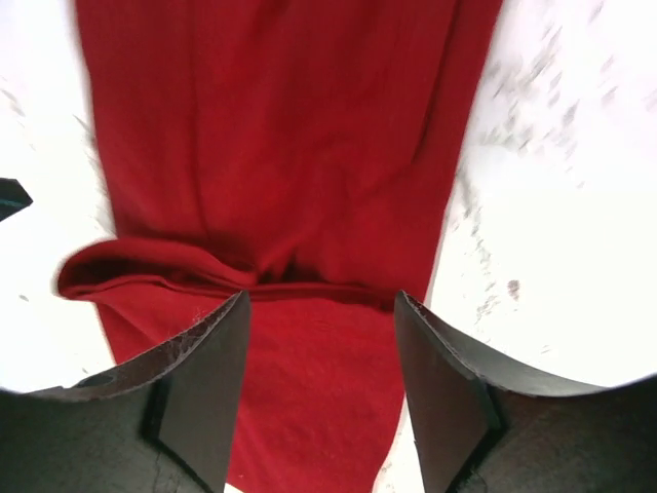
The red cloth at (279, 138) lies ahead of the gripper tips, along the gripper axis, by 0.107m.
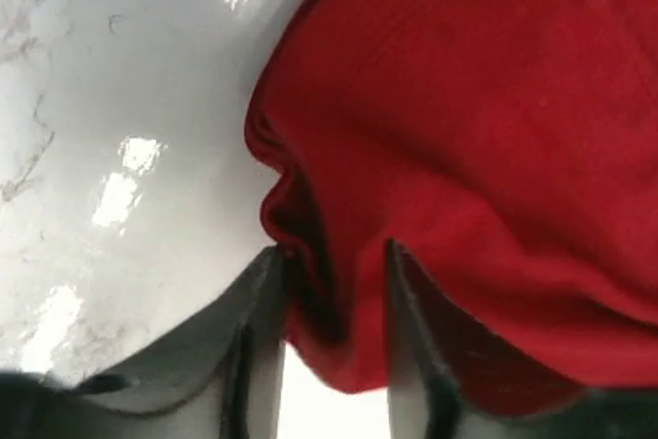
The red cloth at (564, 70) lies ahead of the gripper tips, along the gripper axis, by 0.058m.
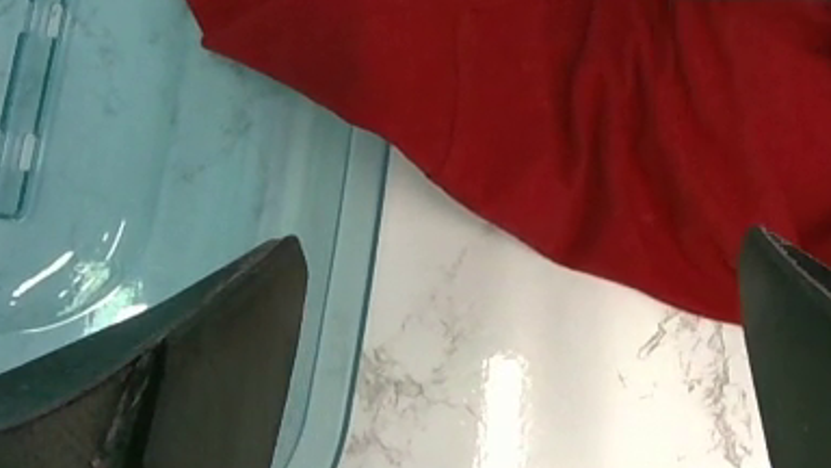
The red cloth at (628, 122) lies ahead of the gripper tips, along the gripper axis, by 0.159m.
